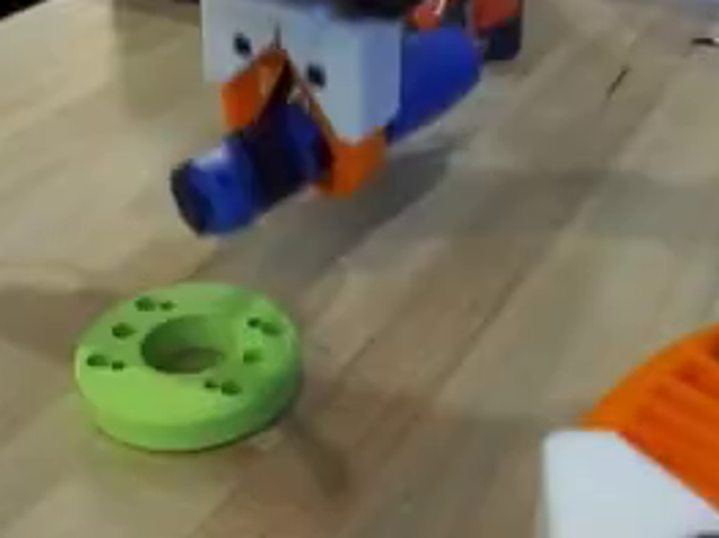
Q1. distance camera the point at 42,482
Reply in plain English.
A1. The point at 42,482 sits 386 millimeters from the camera.

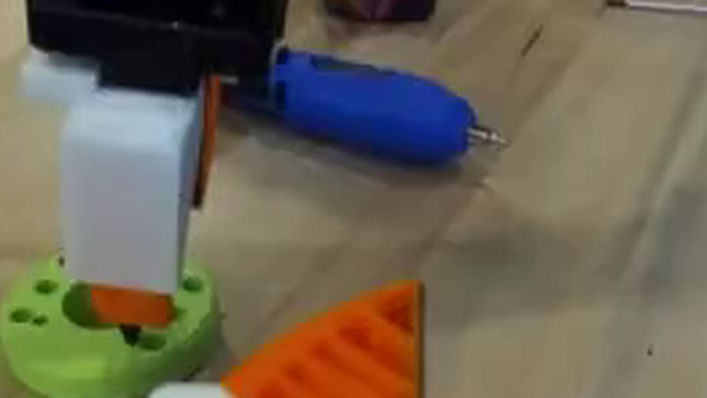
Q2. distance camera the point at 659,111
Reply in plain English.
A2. The point at 659,111 sits 608 millimeters from the camera.

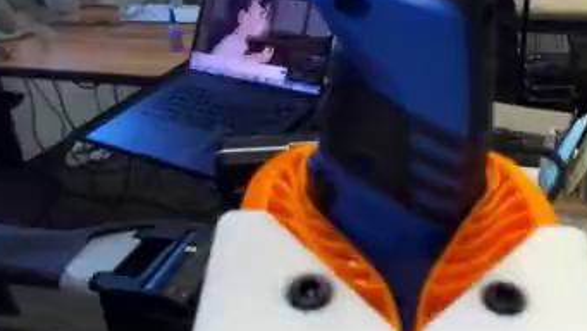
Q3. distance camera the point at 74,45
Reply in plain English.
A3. The point at 74,45 sits 1867 millimeters from the camera.

